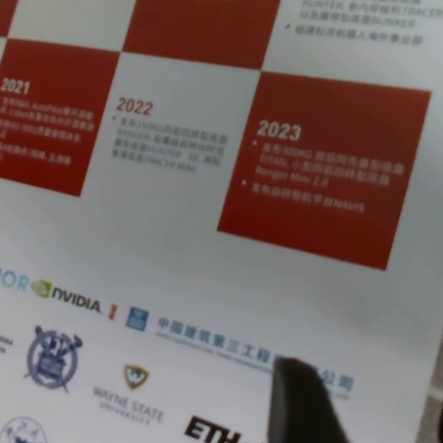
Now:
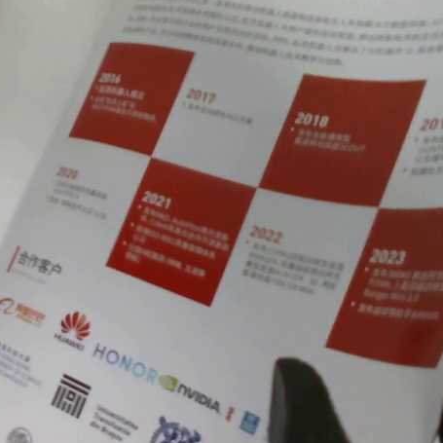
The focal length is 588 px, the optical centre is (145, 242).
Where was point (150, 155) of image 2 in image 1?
[6, 36]
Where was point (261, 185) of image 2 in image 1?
[125, 49]
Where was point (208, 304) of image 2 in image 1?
[77, 194]
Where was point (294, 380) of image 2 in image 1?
on the gripper
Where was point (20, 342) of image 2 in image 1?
out of view
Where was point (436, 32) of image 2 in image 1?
out of view
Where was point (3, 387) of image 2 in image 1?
out of view
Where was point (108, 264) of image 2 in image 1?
out of view
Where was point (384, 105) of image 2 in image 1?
out of view
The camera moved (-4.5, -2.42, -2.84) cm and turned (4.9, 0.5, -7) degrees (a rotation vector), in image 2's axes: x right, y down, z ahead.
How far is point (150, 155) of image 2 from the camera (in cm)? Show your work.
Match in image 1: (6, 36)
Lens distortion: small
Corrected for the turn = (6, 36) rotated by (-4.9, -0.5, 7) degrees = (27, 75)
Shift in x = 27 - 150 = -123 px
Pixels from centre = 27 - 145 = -118 px
Depth = (focal length · move right - pixels from centre · move ahead) / shift = (588 · (-4.5) - (-118) · (-2.84)) / (-123) = (-2646 - 335.12) / (-123) = -2981.12 / (-123) = 24.2 cm
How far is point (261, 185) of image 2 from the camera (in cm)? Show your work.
Match in image 1: (125, 49)
Lens distortion: small
Corrected for the turn = (125, 49) rotated by (-4.9, -0.5, 7) degrees = (141, 102)
Shift in x = 141 - 261 = -120 px
Pixels from centre = 141 - 145 = -4 px
Depth = (focal length · move right - pixels from centre · move ahead) / shift = (588 · (-4.5) - (-4) · (-2.84)) / (-120) = (-2646 - 11.36) / (-120) = -2657.36 / (-120) = 22.1 cm
